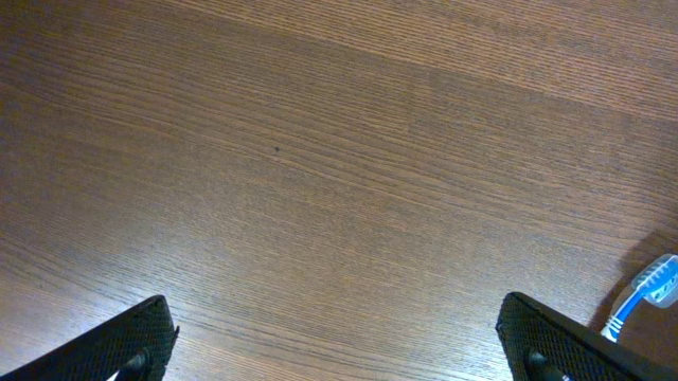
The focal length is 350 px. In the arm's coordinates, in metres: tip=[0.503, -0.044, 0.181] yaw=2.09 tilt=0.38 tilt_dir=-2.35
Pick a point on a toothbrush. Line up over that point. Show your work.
Toothbrush: at (655, 282)
Spot straight below the gripper: (363, 211)
Offset right in the image ~ 0.215 m
Offset up in the image ~ -0.045 m
Image right, in the arm's axes = (cos(yaw), sin(yaw)) = (cos(2.09), sin(2.09)) = (-0.496, 0.868)
Image up, in the arm's axes = (-sin(yaw), cos(yaw)) = (-0.868, -0.496)
Move = offset right * image right + offset up * image up = 0.215 * (-0.496, 0.868) + (-0.045) * (-0.868, -0.496) = (-0.068, 0.209) m
Target = tip + move = (0.503, -0.044) + (-0.068, 0.209) = (0.435, 0.165) m
Distance to move = sqrt((-0.068)**2 + 0.209**2) = 0.220 m
Already lined up (within 0.02 m)? 0.220 >= 0.02, so no
